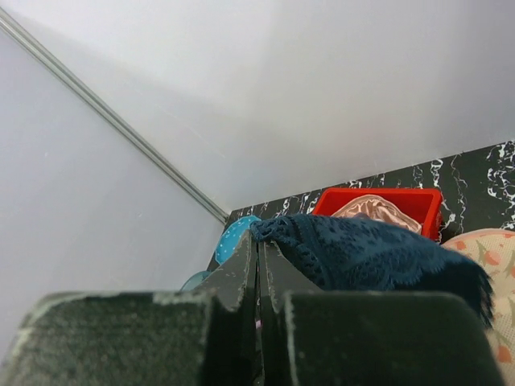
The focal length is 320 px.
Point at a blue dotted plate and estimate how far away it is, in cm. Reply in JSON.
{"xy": [229, 239], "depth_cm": 108.1}
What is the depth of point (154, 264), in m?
1.002
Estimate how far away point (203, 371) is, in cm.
3.3
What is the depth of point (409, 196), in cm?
66.0
